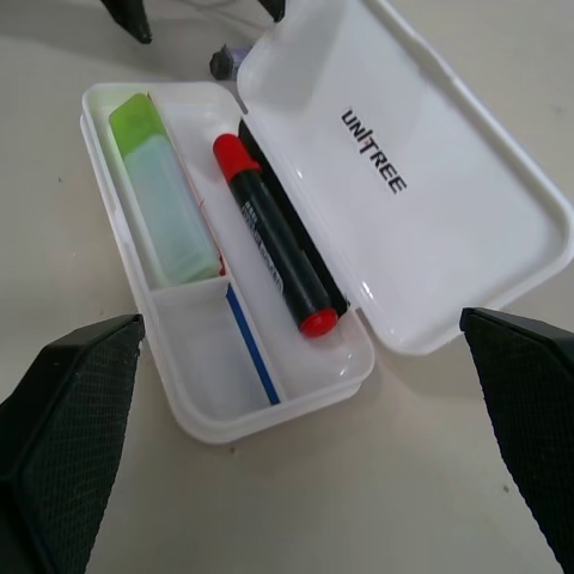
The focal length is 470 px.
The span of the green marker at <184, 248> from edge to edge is 2.5 cm.
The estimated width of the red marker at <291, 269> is 1.7 cm.
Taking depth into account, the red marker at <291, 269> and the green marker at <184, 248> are 4.7 cm apart.
